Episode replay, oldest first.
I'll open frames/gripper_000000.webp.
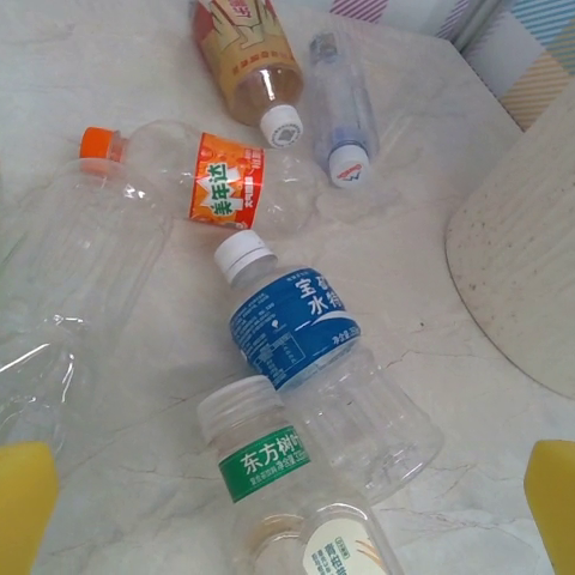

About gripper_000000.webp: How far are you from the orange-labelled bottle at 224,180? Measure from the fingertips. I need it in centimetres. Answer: 22.1 centimeters
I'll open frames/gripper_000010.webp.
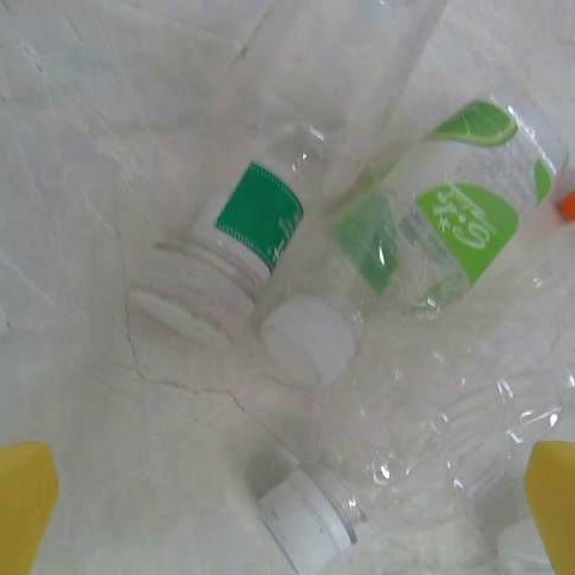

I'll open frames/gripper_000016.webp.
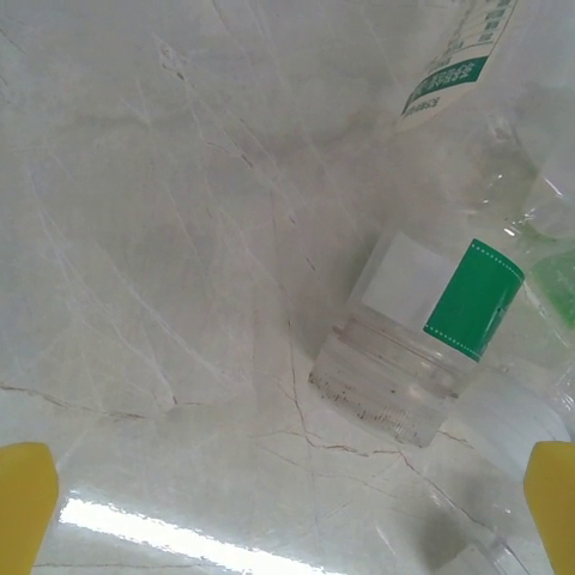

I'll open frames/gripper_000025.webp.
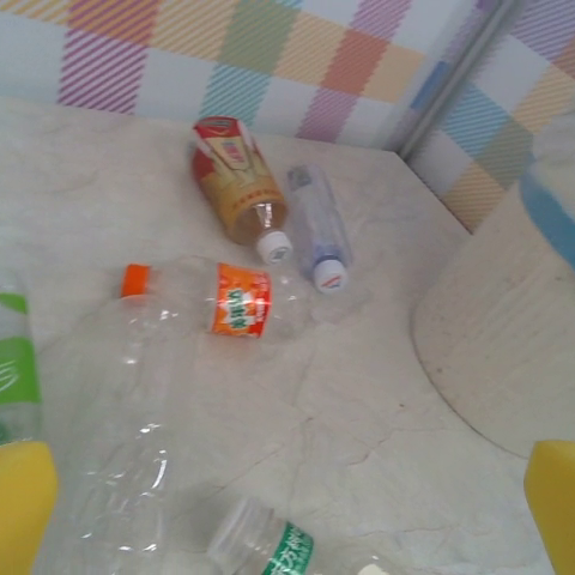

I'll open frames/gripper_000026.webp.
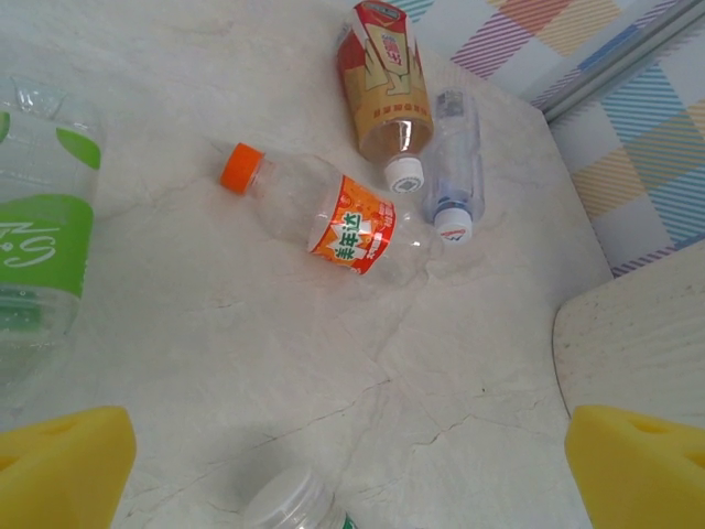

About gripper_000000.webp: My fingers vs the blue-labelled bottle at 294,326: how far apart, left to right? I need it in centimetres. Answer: Right by 0.3 centimeters
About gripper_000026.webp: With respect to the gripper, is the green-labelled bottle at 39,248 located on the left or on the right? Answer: Left
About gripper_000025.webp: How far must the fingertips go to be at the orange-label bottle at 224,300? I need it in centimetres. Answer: 26.9 centimeters
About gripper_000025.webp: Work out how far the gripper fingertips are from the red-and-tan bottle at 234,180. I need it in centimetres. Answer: 39.7 centimeters
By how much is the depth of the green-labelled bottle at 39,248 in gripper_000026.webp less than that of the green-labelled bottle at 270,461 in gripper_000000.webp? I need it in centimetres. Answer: 4.7 centimeters
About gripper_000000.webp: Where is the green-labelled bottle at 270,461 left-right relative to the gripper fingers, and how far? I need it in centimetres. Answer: Left by 0.8 centimeters
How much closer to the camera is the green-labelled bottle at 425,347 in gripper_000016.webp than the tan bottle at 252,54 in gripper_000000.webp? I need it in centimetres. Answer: 24.2 centimeters
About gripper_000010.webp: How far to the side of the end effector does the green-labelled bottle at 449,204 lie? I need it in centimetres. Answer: Right by 6.0 centimeters
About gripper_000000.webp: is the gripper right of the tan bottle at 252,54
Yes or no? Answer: Yes
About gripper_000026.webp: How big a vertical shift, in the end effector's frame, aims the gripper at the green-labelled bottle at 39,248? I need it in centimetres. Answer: Up by 0.9 centimeters
